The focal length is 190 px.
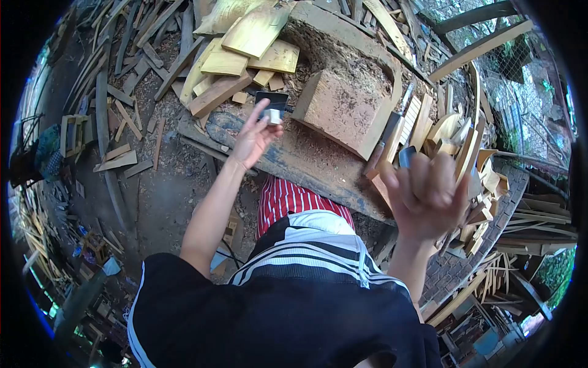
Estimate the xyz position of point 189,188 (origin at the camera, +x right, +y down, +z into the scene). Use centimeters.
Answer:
(-79.0, 2.9, 123.8)

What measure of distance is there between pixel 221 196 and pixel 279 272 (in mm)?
234

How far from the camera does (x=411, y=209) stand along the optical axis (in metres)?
0.166

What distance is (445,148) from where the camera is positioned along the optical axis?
0.512 metres

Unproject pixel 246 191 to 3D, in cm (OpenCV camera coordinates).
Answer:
(-35.1, 5.1, 129.3)

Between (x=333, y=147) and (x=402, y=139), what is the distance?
27.2cm

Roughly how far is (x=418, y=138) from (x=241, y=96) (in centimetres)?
66.5

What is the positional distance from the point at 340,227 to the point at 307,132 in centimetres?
34.3

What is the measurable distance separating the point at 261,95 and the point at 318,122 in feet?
0.675

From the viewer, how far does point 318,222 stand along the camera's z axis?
1.295 feet

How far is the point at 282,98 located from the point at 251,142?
24.6cm

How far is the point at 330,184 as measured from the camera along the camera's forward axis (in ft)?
2.222

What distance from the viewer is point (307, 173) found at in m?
0.655

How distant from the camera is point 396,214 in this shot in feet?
0.654

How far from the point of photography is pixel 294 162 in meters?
0.637

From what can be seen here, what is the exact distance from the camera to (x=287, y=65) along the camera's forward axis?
46.8cm

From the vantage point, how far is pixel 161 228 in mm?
1337

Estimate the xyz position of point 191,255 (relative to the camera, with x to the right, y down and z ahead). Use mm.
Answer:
(-161, 109, 243)
